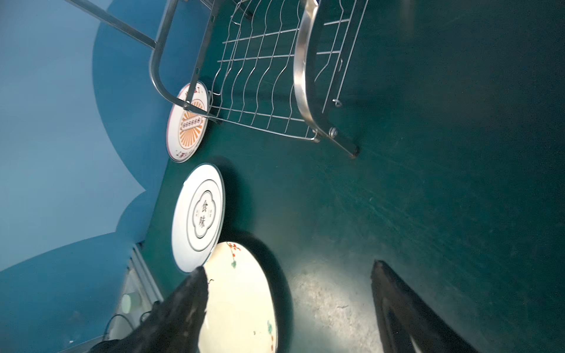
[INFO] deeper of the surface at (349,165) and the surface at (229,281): the surface at (229,281)
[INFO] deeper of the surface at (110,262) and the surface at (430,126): the surface at (110,262)
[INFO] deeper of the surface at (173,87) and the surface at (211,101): the surface at (173,87)
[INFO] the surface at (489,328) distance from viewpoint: 165 mm
